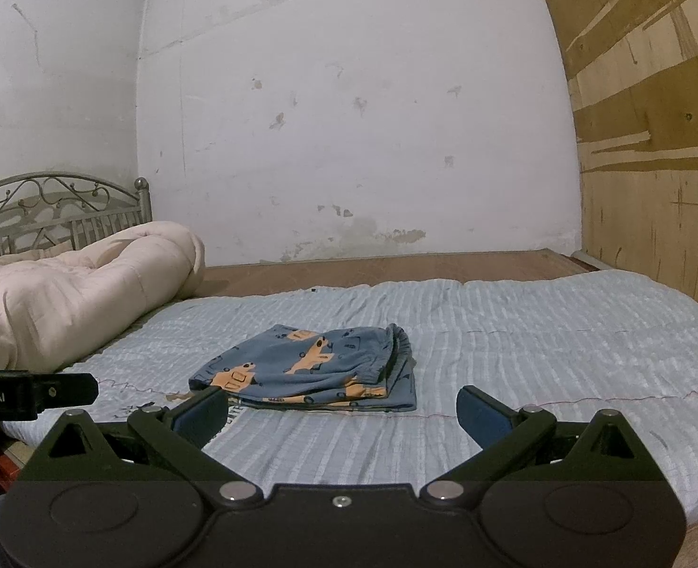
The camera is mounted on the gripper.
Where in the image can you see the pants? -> (319,370)
